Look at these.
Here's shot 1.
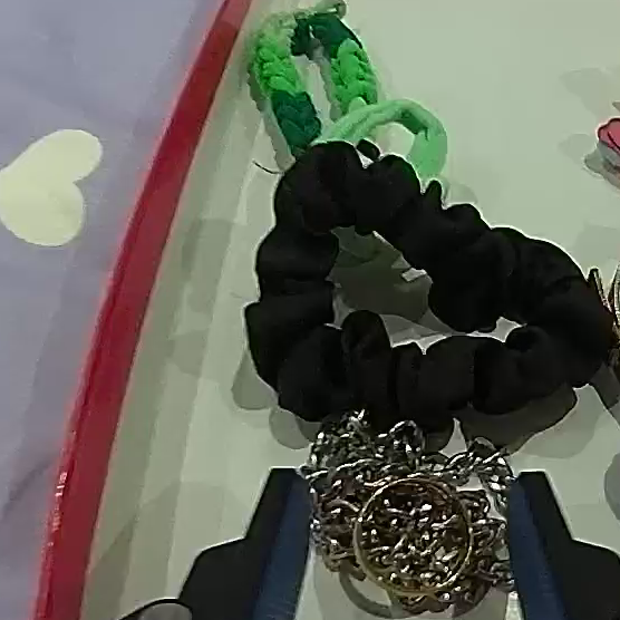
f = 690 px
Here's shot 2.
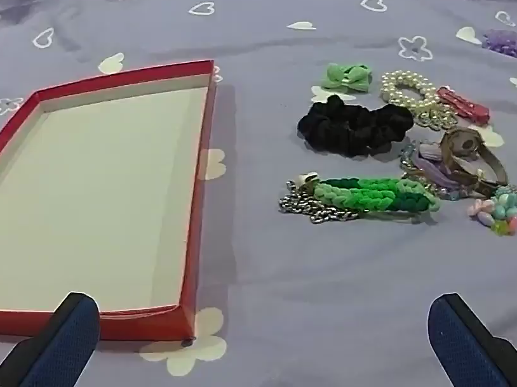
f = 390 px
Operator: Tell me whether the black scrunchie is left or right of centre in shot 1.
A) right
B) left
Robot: A
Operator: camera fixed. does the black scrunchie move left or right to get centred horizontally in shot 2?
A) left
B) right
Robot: A
